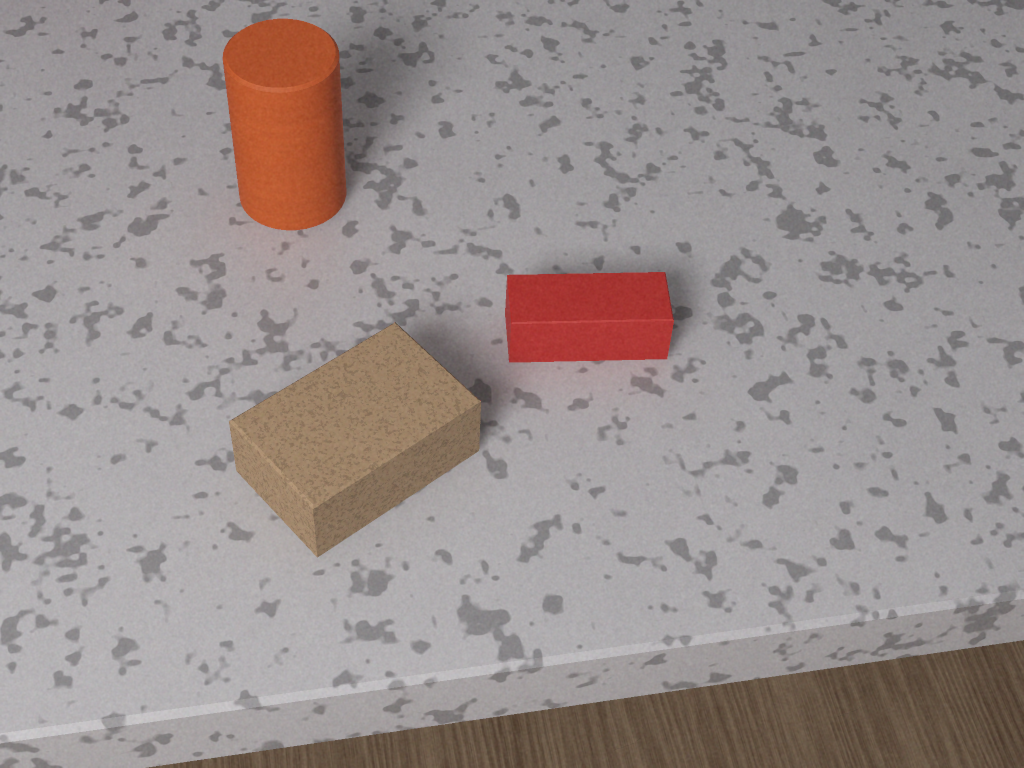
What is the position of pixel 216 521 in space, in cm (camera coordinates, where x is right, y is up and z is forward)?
(-9.0, -4.2, 48.9)

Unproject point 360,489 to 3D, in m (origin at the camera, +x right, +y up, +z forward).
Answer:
(-0.045, -0.031, 0.473)

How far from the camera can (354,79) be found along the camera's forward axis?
625 millimetres

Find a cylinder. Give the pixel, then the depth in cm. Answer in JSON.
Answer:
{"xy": [286, 122], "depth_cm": 53.1}

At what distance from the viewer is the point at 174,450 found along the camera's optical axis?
50.6 cm

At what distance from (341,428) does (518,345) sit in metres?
0.08

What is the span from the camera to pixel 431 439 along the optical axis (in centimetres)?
48.4

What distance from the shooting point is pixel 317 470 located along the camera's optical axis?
47.0 centimetres

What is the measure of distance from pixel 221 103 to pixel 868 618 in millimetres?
311

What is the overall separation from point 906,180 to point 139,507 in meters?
0.30

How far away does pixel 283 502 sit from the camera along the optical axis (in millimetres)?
480

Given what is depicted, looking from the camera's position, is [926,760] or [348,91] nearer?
[348,91]

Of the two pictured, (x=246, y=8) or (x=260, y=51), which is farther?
(x=246, y=8)

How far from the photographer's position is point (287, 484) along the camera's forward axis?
1.537 ft

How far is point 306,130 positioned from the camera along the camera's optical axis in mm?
536

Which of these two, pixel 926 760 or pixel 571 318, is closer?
pixel 571 318

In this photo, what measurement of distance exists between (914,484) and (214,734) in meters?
0.23

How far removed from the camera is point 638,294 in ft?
1.74
